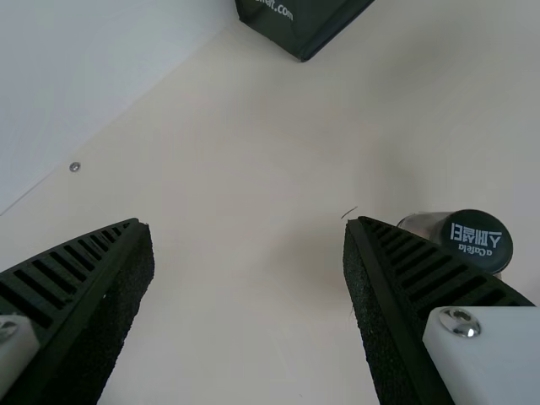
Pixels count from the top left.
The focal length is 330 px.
Let me check the distance from the point at (419, 312) to the point at (211, 227). Use cm. -> 32.4
Let me check the distance from the point at (417, 314) to the point at (537, 267). Use cm. -> 34.1
Let me check the distance from the point at (268, 57) to the point at (492, 262). Use cm. -> 37.9
Which object has the greater depth, the point at (211, 227) or the point at (268, 57)? -> point at (268, 57)
From this vantage point, how far off is the point at (492, 262), in cm? -> 17.9
Determine whether the point at (419, 312) is positioned at a distance of less than 18cm from the camera. Return a boolean. -> True
Give me the depth of the point at (417, 314). Use cm. -> 7.6
nearer the camera? the point at (97, 256) or the point at (537, 267) -> point at (97, 256)
